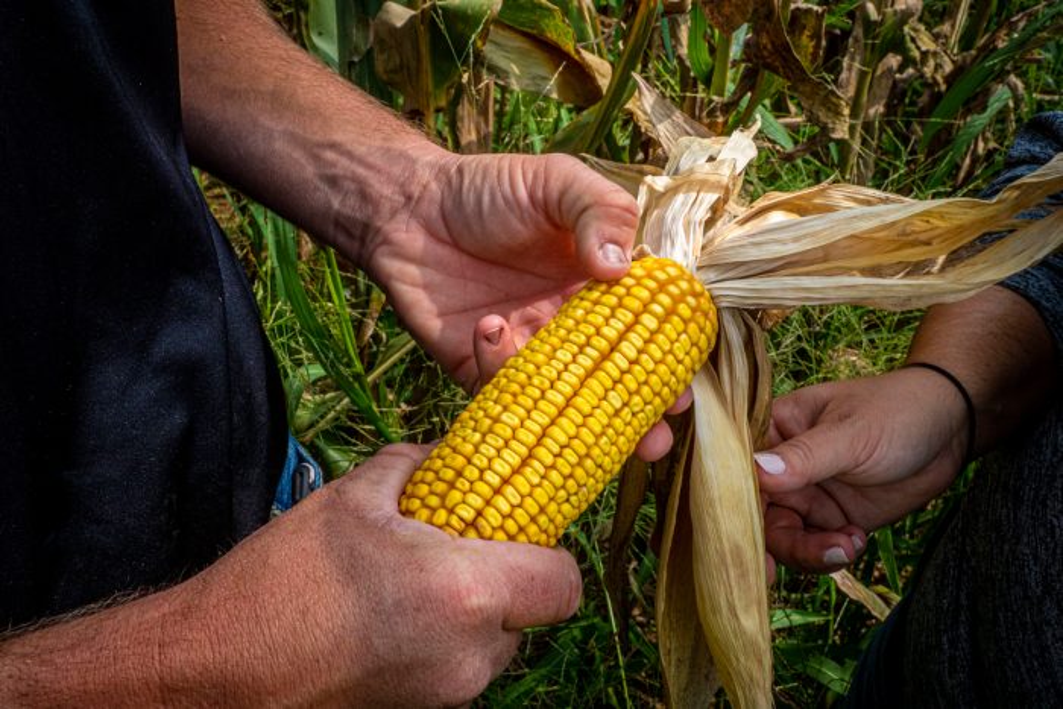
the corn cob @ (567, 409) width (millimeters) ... 62
